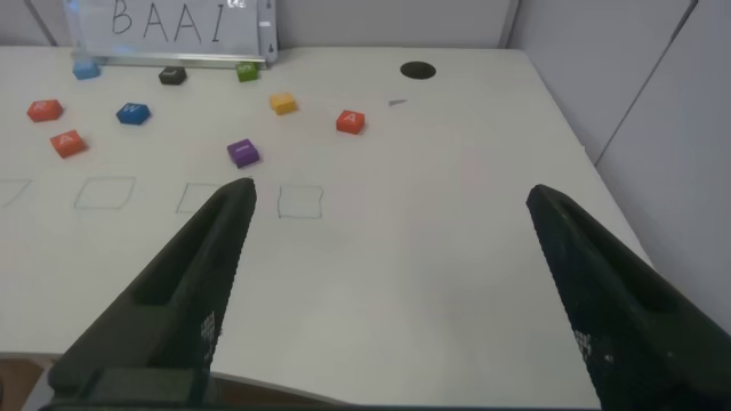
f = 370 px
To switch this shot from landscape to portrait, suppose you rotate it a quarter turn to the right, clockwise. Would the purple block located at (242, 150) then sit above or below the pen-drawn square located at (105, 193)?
Below.
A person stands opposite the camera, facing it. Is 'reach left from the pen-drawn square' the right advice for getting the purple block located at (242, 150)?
Yes.
